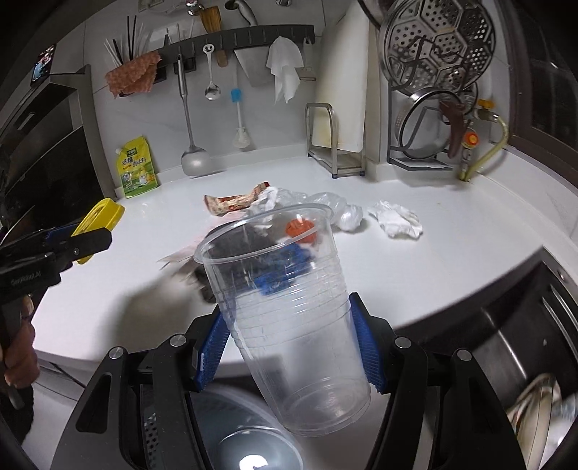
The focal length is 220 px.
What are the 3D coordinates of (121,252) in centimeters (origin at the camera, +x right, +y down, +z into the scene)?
(-31.0, 1.0, 32.1)

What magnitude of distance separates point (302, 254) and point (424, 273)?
20.7cm

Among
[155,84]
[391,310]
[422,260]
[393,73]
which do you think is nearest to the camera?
[391,310]

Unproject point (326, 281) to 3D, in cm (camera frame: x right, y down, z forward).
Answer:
(1.6, 1.5, 9.7)

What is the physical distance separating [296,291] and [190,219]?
14.01 inches

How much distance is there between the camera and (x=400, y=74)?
28.3 centimetres

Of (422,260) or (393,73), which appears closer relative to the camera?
(422,260)

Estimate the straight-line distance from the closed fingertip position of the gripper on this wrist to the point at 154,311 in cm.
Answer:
18.5

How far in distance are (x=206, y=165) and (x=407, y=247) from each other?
1.774ft

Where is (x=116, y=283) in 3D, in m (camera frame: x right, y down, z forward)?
(-0.261, 0.055, 0.256)

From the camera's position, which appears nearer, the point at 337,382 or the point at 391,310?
the point at 337,382

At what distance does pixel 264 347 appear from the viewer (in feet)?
0.299

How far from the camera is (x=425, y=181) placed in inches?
17.83

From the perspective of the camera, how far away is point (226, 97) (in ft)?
1.656

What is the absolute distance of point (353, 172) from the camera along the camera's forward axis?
0.480 meters

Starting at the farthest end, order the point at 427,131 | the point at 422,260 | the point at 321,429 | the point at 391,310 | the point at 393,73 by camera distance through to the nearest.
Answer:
the point at 427,131, the point at 393,73, the point at 422,260, the point at 391,310, the point at 321,429

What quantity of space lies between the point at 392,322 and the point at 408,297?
3.9 centimetres

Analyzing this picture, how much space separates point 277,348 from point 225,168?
2.088 ft

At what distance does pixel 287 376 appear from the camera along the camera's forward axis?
9.3cm

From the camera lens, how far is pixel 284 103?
0.548m

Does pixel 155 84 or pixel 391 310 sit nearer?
pixel 391 310

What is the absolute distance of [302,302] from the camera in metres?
0.092

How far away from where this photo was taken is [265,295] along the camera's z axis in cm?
9.0

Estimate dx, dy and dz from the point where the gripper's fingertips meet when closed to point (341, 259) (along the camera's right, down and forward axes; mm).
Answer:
(61, -21, 134)

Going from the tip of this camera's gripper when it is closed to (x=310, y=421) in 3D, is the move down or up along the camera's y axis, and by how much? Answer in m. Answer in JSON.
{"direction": "down", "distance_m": 0.059}

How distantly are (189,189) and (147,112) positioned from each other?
30.5cm

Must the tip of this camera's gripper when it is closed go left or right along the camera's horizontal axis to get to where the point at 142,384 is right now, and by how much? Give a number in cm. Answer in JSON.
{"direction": "left", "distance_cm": 5.7}
